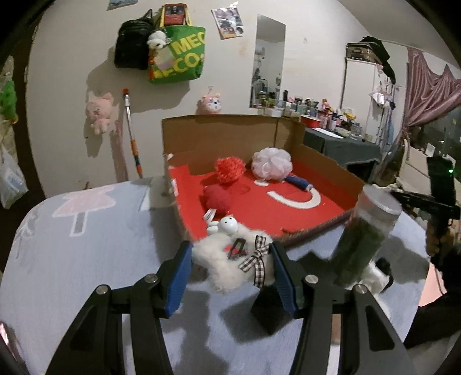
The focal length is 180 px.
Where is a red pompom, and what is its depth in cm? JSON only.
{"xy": [216, 197], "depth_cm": 28.4}
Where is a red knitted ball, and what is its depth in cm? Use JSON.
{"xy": [228, 170], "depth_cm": 33.6}
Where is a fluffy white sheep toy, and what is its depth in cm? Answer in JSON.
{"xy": [224, 255], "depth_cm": 11.0}
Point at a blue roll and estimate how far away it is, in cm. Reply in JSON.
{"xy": [299, 182], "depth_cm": 38.8}
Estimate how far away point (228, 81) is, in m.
1.068
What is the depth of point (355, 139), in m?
1.133
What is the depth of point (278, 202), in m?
0.331
